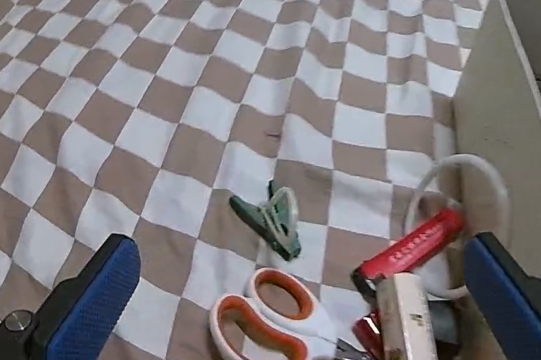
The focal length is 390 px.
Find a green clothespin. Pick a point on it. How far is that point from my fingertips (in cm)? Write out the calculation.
Where the fingertips would meet: at (296, 228), depth ≈ 13.1 cm
Green clothespin: at (271, 219), depth ≈ 22.6 cm
Forward = object depth - fingertip depth = 22.6 - 13.1 = 9.5 cm
Right of the fingertips ≈ -1.5 cm
Down from the fingertips ≈ 2.0 cm
Straight-line distance = √(forward² + right² + down²) = √(9.5² + (-1.5)² + 2.0²) = 9.8 cm
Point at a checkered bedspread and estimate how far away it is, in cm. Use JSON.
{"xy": [236, 31], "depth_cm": 35.0}
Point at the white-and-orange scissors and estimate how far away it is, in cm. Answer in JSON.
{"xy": [306, 336], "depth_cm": 17.9}
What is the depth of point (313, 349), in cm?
17.4
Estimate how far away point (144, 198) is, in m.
0.231
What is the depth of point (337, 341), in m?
0.182
